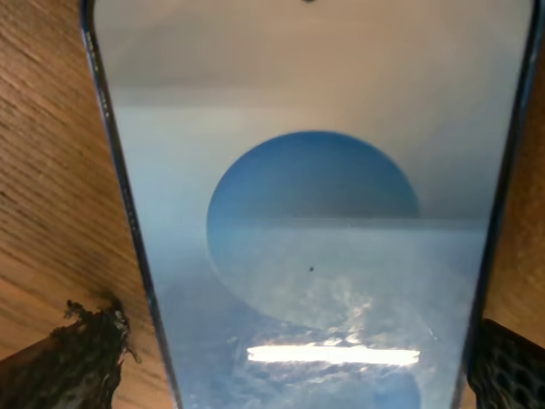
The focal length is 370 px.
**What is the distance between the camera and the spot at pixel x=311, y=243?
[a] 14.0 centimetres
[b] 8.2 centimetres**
[b]

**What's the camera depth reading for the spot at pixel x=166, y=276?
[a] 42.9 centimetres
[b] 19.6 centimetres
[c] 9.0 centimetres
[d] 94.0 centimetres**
[c]

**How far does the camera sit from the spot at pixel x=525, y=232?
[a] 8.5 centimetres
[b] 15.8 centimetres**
[a]

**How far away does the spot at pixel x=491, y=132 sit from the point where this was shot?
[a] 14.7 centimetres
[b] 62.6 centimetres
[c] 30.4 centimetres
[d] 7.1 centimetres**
[d]

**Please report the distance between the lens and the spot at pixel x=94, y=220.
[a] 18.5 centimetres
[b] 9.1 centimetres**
[b]

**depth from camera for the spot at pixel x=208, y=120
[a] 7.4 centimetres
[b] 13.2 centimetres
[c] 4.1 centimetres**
[a]

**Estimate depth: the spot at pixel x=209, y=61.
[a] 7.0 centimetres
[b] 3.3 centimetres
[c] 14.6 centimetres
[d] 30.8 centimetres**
[a]

